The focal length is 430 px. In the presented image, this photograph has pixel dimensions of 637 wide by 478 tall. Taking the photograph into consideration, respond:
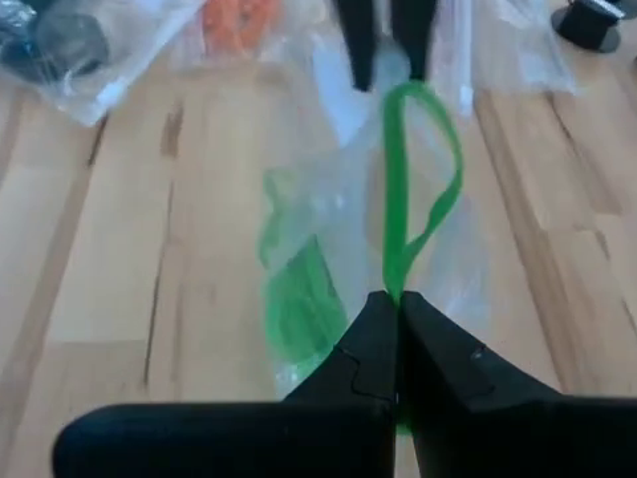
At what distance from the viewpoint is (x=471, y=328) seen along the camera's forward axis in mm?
222

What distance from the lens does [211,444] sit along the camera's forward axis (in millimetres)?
36

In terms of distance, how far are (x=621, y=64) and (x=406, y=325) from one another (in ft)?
1.36

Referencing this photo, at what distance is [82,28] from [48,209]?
0.13 m

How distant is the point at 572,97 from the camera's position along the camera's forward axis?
33.0 cm

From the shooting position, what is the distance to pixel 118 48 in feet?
0.98

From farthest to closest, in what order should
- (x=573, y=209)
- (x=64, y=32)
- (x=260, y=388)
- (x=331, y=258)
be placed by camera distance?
(x=64, y=32) > (x=573, y=209) > (x=331, y=258) > (x=260, y=388)

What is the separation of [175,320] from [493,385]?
18.4 cm

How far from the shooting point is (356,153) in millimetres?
282

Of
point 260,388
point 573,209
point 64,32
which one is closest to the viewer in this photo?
point 260,388

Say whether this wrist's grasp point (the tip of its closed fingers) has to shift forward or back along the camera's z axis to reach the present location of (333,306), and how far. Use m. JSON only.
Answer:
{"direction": "forward", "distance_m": 0.117}

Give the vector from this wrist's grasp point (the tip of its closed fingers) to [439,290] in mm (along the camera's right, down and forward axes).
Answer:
(47, 10, 126)

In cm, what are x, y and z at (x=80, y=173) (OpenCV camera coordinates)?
(-13.7, -3.8, 26.1)

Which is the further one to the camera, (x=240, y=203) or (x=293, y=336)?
(x=240, y=203)

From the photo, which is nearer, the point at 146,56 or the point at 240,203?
the point at 240,203

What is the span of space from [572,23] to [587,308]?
0.28 metres

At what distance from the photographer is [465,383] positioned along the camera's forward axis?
6.2cm

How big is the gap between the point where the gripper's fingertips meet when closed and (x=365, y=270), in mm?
130

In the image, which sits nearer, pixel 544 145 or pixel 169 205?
pixel 169 205

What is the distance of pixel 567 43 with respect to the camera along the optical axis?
0.37 metres

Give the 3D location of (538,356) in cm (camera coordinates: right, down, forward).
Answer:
(11.5, 6.2, 21.5)

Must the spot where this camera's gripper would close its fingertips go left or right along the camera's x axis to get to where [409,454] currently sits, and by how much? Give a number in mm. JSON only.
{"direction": "right", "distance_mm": 20}

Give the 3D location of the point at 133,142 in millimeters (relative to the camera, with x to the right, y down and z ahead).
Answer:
(-113, -59, 275)

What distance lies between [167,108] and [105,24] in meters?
0.08

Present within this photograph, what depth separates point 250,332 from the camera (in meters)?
0.22

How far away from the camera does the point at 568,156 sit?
29.5 cm

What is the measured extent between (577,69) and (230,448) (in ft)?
1.40
